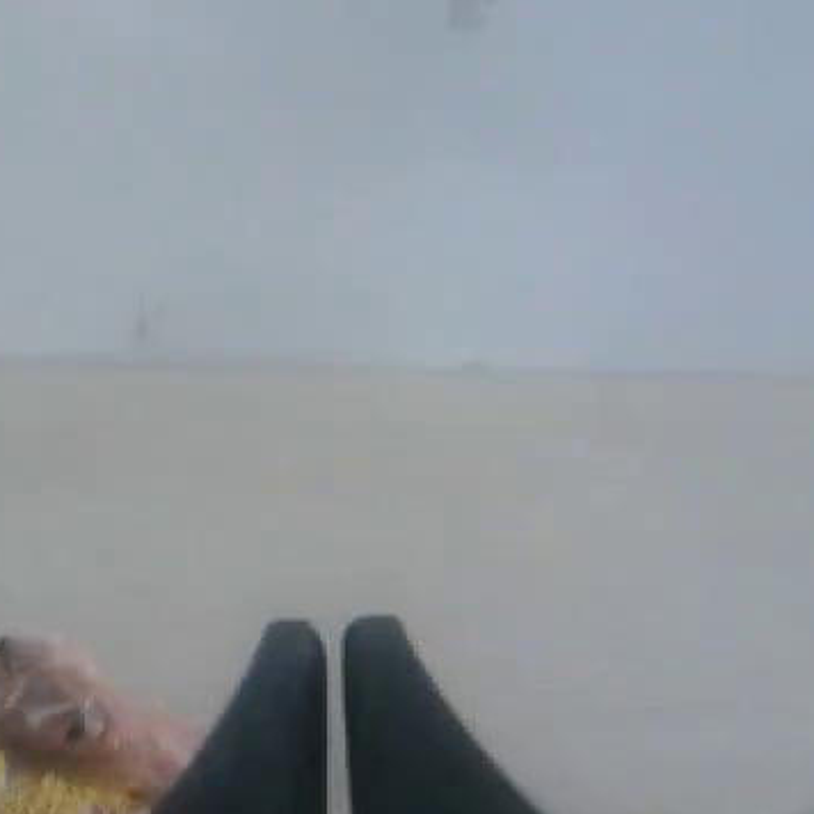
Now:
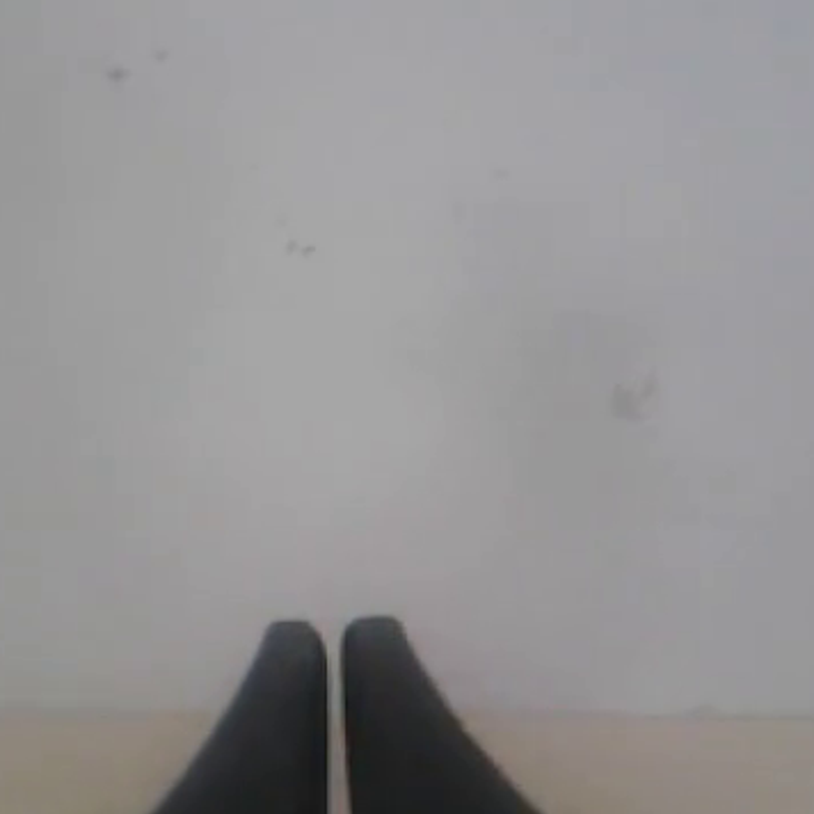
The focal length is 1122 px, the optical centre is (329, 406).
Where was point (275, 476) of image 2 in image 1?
[13, 89]
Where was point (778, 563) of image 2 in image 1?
[602, 227]
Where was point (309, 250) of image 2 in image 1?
out of view
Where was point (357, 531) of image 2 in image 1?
[122, 166]
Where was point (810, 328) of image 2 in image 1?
out of view
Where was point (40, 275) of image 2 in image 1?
out of view
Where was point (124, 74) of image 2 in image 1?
out of view
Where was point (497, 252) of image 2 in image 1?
out of view
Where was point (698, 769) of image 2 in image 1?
[482, 437]
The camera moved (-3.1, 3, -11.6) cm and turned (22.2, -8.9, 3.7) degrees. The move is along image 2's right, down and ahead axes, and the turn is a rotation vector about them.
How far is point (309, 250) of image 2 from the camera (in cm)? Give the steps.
Same point in image 1: out of view, so can't triangulate
Depth by eye ≈ 63.6 cm
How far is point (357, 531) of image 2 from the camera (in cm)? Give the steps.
Same point in image 1: (122, 166)
Lens distortion: small
Corrected for the turn = (122, 166) rotated by (-22.2, 8.9, -3.7) degrees = (301, 615)
Disparity in y = 615 − 531 = 84 px
Pixels from centre = 615 − 406 = 209 px
Depth = (focal length × move down − pixels from centre × move ahead) ÷ disparity = (1122 × 3 − 209 × (-11.6)) ÷ 84 = (3366 − (-2424.4)) ÷ 84 = 5790.4 ÷ 84 = 68.9 cm
